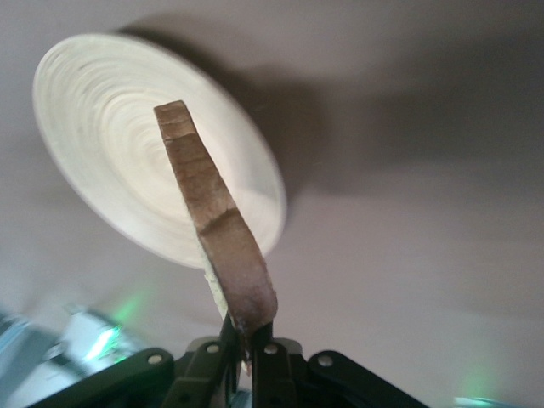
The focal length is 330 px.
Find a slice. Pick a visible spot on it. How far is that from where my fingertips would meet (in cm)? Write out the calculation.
Where the fingertips would meet: at (252, 325), depth ≈ 16.4 cm
Slice: at (240, 284), depth ≈ 12.5 cm
Forward = object depth − fingertip depth = 12.5 − 16.4 = -3.9 cm
Right of the fingertips ≈ -0.2 cm
Down from the fingertips ≈ -3.0 cm
Distance = √(forward² + right² + down²) = √((-3.9)² + (-0.2)² + (-3.0)²) = 4.9 cm
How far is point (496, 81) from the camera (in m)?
0.23
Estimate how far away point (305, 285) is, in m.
0.47
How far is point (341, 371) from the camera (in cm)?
10.4
